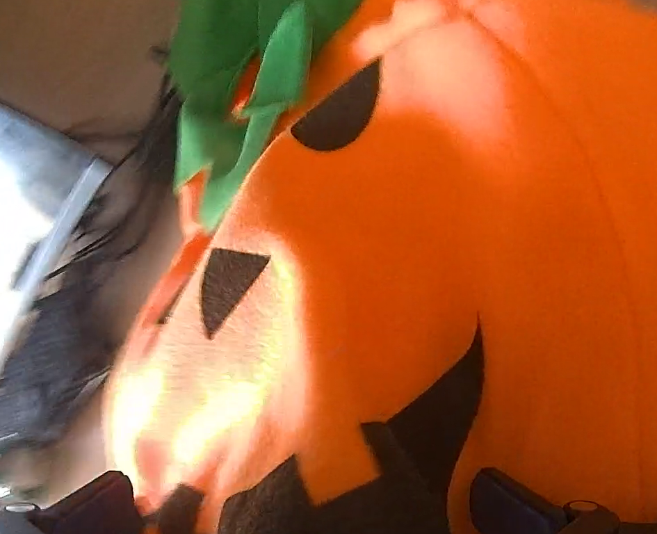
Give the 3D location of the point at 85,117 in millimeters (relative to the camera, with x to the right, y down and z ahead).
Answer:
(-265, -175, 523)

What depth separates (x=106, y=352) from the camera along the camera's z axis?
43.0 centimetres

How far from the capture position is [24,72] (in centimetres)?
46.2

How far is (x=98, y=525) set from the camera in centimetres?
9.5

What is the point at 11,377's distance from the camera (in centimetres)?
55.3

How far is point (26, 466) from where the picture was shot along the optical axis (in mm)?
454

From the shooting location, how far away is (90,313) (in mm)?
460

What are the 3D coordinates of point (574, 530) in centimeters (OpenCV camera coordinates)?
(4.4, 4.4, 7.5)

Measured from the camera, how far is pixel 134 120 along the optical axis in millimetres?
533

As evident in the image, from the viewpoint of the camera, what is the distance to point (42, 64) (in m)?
0.458

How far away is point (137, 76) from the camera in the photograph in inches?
19.16

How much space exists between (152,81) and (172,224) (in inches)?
6.81

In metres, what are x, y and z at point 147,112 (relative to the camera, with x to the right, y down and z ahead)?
(-0.190, -0.171, 0.525)
